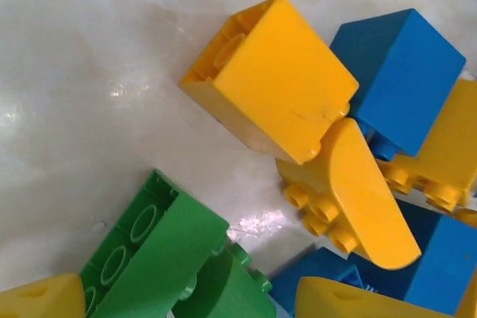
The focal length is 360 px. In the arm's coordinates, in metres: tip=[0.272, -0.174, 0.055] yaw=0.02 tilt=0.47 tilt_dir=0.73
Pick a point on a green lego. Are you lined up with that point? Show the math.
Green lego: pixel (143, 269)
Where the gripper would land: (178, 277)
Error right in the image: about -0.010 m
Error up in the image: about 0.004 m
Image right, in the arm's axes = (cos(yaw), sin(yaw)) = (cos(0.02), sin(0.02)) = (1.000, 0.020)
Image up, in the arm's axes = (-sin(yaw), cos(yaw)) = (-0.020, 1.000)
Move = error right * image right + error up * image up = -0.010 * (1.000, 0.020) + 0.004 * (-0.020, 1.000) = (-0.010, 0.004) m
Goal = tip + move = (0.272, -0.174) + (-0.010, 0.004) = (0.262, -0.170) m
Length of the move = sqrt((-0.010)^2 + 0.004^2) = 0.011 m
Lined up (within 0.02 m)? 0.011 < 0.02, so yes
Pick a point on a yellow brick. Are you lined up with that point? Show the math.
Yellow brick: pixel (272, 82)
Where the gripper would land: (178, 277)
Error right in the image: about 0.027 m
Error up in the image: about 0.055 m
Image right, in the arm's axes = (cos(yaw), sin(yaw)) = (cos(0.02), sin(0.02)) = (1.000, 0.020)
Image up, in the arm's axes = (-sin(yaw), cos(yaw)) = (-0.020, 1.000)
Move = error right * image right + error up * image up = 0.027 * (1.000, 0.020) + 0.055 * (-0.020, 1.000) = (0.026, 0.056) m
Goal = tip + move = (0.272, -0.174) + (0.026, 0.056) = (0.298, -0.118) m
Length of the move = sqrt(0.026^2 + 0.056^2) = 0.062 m
Lined up (within 0.02 m)? 0.062 >= 0.02, so no
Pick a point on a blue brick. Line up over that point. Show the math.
Blue brick: pixel (405, 66)
Where the gripper would land: (178, 277)
Error right in the image: about 0.076 m
Error up in the image: about 0.061 m
Image right, in the arm's axes = (cos(yaw), sin(yaw)) = (cos(0.02), sin(0.02)) = (1.000, 0.020)
Image up, in the arm's axes = (-sin(yaw), cos(yaw)) = (-0.020, 1.000)
Move = error right * image right + error up * image up = 0.076 * (1.000, 0.020) + 0.061 * (-0.020, 1.000) = (0.075, 0.063) m
Goal = tip + move = (0.272, -0.174) + (0.075, 0.063) = (0.347, -0.111) m
Length of the move = sqrt(0.075^2 + 0.063^2) = 0.098 m
Lined up to begin with (within 0.02 m)? 0.098 >= 0.02, so no
